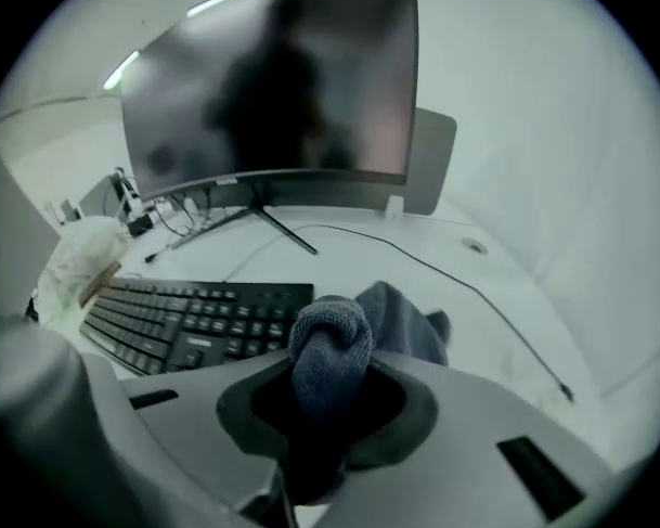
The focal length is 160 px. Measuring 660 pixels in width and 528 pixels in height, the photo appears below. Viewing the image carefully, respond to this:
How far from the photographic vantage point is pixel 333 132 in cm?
19.9

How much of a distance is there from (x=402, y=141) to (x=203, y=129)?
0.327 m

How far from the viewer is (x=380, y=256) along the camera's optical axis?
0.258 metres

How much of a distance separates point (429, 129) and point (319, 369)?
39.6cm

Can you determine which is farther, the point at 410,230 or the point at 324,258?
the point at 410,230

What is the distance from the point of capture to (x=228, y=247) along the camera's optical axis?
0.279m

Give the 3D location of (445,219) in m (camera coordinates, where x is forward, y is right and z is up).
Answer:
(0.368, 0.304, 0.116)

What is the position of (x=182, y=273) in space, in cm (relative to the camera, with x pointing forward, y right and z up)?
(22.6, -25.2, -1.7)

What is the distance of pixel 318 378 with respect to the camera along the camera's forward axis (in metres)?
0.067

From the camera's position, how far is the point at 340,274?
0.229 metres

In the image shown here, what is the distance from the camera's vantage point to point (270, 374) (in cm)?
6.5

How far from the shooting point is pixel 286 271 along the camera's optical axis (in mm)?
234

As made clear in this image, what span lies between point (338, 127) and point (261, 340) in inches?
11.09

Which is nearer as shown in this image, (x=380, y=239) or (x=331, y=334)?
(x=331, y=334)

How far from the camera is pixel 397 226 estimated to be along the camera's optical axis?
0.333 metres

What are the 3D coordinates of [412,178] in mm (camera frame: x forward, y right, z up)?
(304, 175, 183)

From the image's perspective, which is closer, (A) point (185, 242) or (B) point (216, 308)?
(B) point (216, 308)

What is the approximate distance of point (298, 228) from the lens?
31.7cm

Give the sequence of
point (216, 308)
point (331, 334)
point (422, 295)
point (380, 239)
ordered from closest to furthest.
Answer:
point (331, 334), point (216, 308), point (422, 295), point (380, 239)

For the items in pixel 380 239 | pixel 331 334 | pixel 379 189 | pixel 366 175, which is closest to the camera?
pixel 331 334

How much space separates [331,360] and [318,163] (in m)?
0.256

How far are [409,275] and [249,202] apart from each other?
416 millimetres

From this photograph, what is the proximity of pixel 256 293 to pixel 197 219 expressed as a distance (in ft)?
1.316
